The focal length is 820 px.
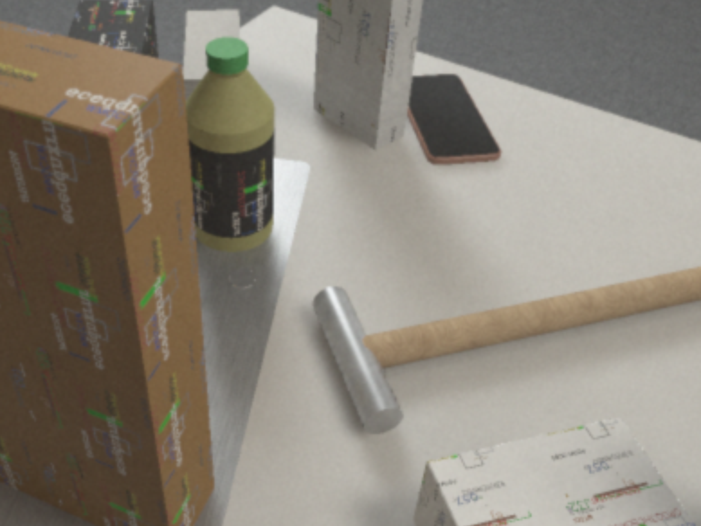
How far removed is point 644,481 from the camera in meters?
0.457

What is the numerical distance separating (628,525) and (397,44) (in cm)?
42.1

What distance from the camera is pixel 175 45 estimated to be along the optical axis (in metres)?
2.386

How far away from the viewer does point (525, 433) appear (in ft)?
1.800

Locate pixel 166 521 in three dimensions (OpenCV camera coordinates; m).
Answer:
(-0.098, 0.138, 0.433)

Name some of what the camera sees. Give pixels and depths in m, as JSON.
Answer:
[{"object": "box", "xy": [368, 27], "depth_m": 0.693}, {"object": "bottle", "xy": [231, 152], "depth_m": 0.581}, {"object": "hammer", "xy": [501, 326], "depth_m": 0.584}]

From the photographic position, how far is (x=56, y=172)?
280 millimetres

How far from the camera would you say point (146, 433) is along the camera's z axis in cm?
37.9

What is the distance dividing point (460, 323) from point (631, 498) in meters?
0.168

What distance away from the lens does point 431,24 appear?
101.03 inches

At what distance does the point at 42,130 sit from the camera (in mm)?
269

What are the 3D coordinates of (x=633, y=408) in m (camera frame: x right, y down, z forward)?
(0.187, 0.096, 0.571)

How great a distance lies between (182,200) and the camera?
33.1 cm
